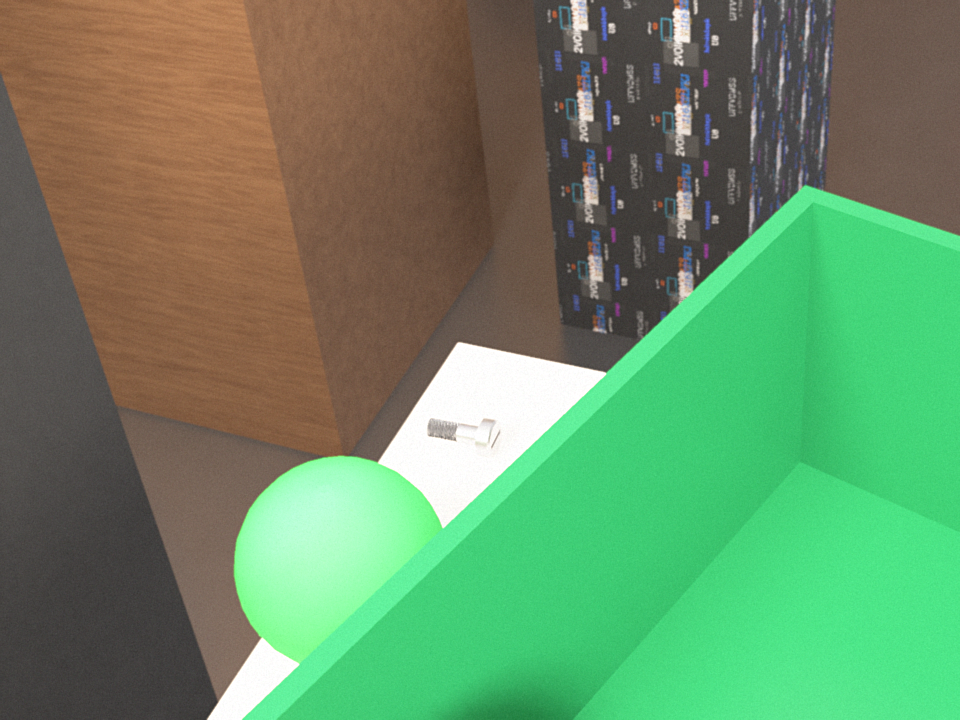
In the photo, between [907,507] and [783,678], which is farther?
[907,507]

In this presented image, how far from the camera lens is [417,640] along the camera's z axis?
0.391 metres

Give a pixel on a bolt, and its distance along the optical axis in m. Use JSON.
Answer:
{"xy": [469, 434], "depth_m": 0.581}

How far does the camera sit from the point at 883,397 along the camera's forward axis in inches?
20.31

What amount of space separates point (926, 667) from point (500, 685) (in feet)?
0.481

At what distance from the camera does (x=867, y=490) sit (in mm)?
547

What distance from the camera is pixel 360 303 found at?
1.882 metres

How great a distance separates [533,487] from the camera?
0.410 meters

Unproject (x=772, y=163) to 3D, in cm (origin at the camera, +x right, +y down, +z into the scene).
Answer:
(36.9, -24.8, 191.0)

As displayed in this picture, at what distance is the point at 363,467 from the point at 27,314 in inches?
11.43

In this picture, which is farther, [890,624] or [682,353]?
[890,624]

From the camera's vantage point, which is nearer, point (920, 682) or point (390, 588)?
point (390, 588)

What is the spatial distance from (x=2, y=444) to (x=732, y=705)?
39.2 cm

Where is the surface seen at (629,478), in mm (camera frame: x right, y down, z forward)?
(45, 36, 454)

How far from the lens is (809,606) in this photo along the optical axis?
0.511m

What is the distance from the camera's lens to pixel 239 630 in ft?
5.697

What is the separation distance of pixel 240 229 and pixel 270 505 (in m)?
1.277

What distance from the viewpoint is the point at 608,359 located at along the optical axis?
2032 mm
